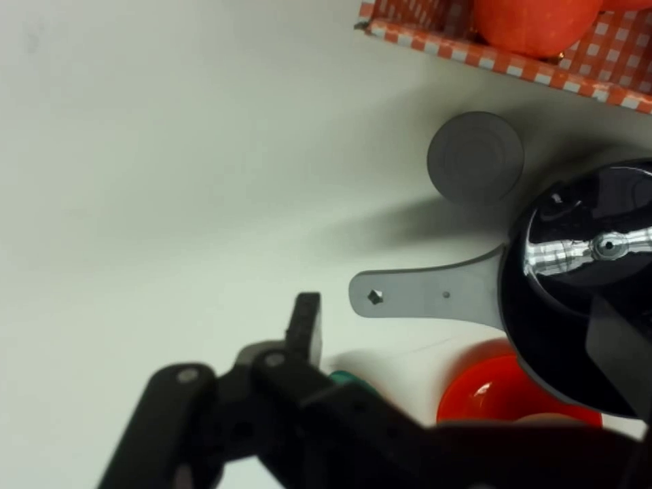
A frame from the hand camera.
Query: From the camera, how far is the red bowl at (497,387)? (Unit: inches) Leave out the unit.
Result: 11.7
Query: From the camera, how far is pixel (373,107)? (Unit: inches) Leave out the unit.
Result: 11.3
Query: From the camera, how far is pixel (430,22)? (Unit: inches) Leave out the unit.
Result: 9.8
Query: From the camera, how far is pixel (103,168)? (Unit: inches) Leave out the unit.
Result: 13.2
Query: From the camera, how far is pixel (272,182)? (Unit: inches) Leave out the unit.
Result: 12.2
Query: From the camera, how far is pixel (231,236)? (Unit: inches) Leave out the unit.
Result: 12.8
